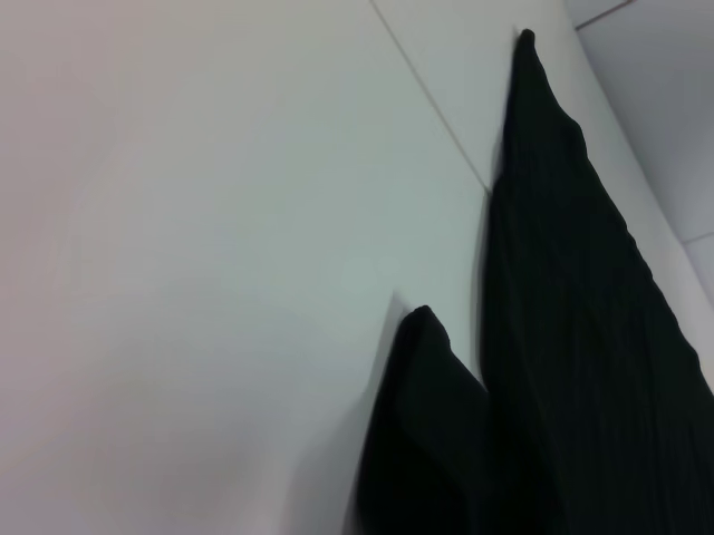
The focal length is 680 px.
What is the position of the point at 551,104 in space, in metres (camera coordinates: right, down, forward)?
(0.169, -0.140, 0.571)

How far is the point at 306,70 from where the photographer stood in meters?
0.268

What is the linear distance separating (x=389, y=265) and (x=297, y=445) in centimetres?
10.0

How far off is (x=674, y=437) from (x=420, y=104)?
1.219 ft

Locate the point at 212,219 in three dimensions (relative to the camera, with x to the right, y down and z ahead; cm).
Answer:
(-3.9, -1.5, 19.3)

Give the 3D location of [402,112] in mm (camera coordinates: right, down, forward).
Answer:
(26, -79, 335)

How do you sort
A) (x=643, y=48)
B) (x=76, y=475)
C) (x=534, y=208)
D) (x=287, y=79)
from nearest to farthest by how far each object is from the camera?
(x=76, y=475), (x=287, y=79), (x=534, y=208), (x=643, y=48)

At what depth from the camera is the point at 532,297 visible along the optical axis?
0.388 meters

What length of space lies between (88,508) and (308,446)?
0.236 feet

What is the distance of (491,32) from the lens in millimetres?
525

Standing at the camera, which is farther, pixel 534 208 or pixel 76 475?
pixel 534 208

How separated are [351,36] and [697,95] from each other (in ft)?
2.411

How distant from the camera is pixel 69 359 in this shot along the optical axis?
0.142 meters

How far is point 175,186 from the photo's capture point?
0.185 meters

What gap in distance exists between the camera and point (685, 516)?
1.644ft

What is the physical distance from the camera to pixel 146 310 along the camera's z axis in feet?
0.534

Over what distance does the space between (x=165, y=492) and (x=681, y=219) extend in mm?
994

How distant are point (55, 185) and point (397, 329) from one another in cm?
14.1

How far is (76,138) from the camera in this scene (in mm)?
163

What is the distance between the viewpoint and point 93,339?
0.485 ft

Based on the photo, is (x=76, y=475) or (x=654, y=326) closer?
(x=76, y=475)

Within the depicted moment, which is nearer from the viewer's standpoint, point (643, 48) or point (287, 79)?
point (287, 79)

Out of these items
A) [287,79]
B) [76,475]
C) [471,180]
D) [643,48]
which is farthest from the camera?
[643,48]
